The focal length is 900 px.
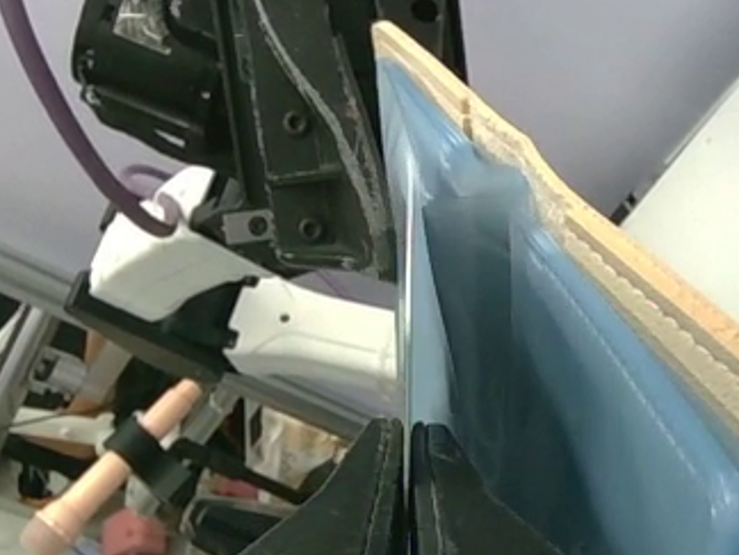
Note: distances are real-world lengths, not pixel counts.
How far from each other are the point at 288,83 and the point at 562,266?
16.5 cm

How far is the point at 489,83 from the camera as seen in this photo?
30.52 inches

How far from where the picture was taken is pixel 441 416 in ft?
0.450

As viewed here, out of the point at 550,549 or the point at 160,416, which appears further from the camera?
the point at 160,416

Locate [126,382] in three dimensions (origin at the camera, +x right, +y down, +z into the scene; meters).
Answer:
(-0.277, 0.121, 1.043)

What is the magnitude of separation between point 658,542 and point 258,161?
0.209m

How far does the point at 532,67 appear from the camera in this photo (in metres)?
0.770

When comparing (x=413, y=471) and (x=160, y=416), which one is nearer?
(x=413, y=471)

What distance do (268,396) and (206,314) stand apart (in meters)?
0.306

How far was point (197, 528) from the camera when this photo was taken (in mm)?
790

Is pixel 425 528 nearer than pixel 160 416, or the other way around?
pixel 425 528

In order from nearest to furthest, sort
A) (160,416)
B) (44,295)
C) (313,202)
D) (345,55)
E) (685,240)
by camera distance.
1. (345,55)
2. (313,202)
3. (685,240)
4. (44,295)
5. (160,416)

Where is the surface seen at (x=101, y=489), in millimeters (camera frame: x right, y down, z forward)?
(-271, 216, 917)

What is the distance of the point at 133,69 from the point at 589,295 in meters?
0.266

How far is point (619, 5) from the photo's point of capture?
0.748 meters

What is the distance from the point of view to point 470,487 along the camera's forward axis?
0.349 ft

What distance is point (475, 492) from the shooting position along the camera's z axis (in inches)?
4.11

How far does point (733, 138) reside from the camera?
2.416 feet

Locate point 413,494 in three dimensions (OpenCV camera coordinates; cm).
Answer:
(0.6, 2.8, 11.6)

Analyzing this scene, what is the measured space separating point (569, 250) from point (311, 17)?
150 mm

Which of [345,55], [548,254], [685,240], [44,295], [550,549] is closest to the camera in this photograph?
[550,549]

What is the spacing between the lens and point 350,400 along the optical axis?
947 mm
